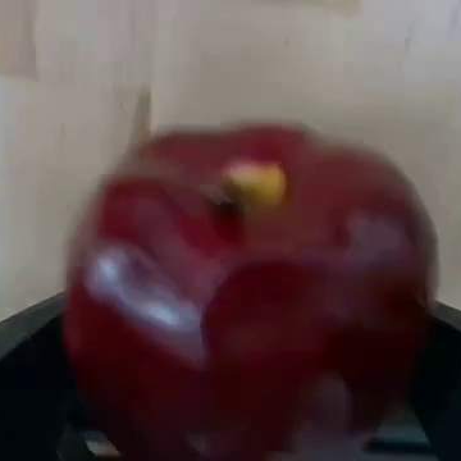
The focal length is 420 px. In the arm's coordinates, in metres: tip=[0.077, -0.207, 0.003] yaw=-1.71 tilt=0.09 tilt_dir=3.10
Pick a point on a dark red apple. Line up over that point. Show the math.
Dark red apple: pixel (251, 288)
Where the gripper would land: (240, 306)
Error right in the picture ≈ -0.003 m
Error up in the picture ≈ 0.029 m
Picture right, in the arm's axes = (cos(yaw), sin(yaw)) = (cos(-1.71), sin(-1.71)) = (-0.139, -0.990)
Picture up, in the arm's axes = (-sin(yaw), cos(yaw)) = (0.990, -0.139)
Move = error right · picture right + error up · picture up = -0.003 · (-0.139, -0.990) + 0.029 · (0.990, -0.139) = (0.029, -0.001) m
New position = tip + move = (0.077, -0.207) + (0.029, -0.001) = (0.106, -0.208) m
Length of the move = √(0.029² + (-0.001)²) = 0.029 m
Lined up to begin with (within 0.02 m)? 0.029 ≥ 0.02, so no
